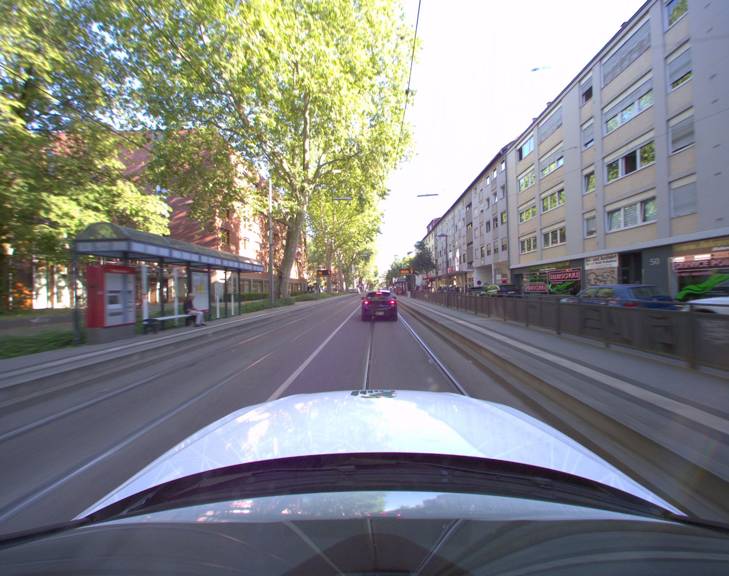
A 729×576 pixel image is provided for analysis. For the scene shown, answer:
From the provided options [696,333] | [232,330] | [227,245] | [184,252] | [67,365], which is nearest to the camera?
[696,333]

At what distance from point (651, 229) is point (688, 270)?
2769mm

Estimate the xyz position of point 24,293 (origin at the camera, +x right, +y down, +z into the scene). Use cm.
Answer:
(-1748, 36, 1380)

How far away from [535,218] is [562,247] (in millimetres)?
4328

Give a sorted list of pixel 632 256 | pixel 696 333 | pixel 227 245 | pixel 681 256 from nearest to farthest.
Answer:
pixel 696 333 < pixel 681 256 < pixel 632 256 < pixel 227 245

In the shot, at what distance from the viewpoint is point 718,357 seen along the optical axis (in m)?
3.63

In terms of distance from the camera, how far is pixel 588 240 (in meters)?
17.3

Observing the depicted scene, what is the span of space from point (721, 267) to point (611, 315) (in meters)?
10.7

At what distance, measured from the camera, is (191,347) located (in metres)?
7.07

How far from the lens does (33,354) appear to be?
572 centimetres

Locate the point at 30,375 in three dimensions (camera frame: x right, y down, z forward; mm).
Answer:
(-5134, 1326, 4127)

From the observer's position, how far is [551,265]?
21.2 m

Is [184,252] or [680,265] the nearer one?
[184,252]

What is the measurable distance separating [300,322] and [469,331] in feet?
27.0

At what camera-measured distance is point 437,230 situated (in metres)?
60.6

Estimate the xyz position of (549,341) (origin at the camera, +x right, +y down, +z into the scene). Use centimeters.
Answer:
(390, 118, 589)

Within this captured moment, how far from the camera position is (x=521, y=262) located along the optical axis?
25.4 m

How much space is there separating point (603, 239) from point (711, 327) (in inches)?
620

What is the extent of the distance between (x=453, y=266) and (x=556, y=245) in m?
27.6

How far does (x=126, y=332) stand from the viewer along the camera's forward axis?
7.45 meters

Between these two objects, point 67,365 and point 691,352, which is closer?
point 691,352

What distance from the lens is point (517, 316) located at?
29.0 feet

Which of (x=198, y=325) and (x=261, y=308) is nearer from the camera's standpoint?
(x=198, y=325)
